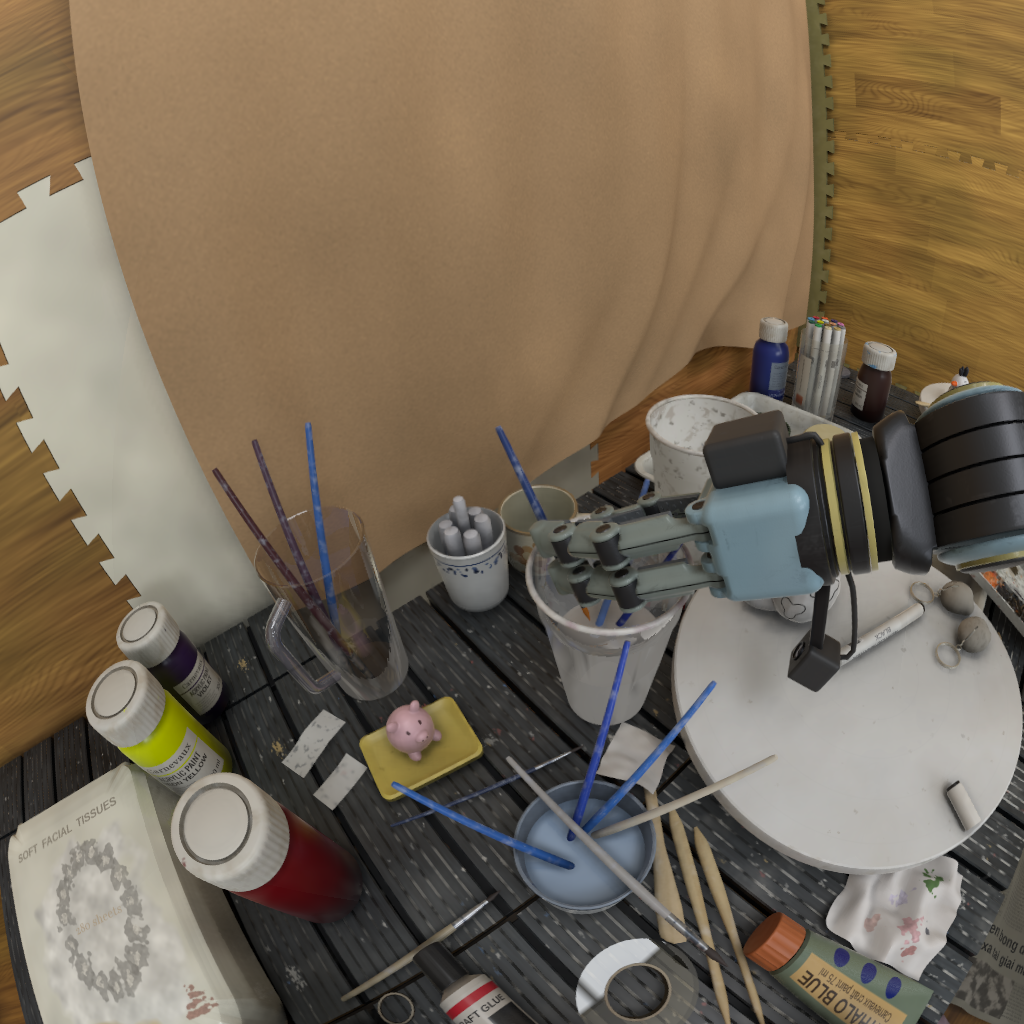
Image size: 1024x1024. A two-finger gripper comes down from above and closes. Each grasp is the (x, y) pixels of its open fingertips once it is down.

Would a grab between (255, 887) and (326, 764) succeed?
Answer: No

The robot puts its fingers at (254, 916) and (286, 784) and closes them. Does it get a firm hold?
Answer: Yes

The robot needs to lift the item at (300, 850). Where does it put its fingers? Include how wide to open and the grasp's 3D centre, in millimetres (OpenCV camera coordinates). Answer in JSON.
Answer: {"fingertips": [[215, 904], [280, 782]], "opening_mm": 83, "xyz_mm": [-140, 176, 205]}

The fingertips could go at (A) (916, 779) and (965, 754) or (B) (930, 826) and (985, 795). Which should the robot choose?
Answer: B

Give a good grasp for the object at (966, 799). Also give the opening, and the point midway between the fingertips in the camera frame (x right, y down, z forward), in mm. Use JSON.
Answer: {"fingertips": [[942, 819], [973, 798]], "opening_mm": 31, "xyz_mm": [273, 182, 187]}

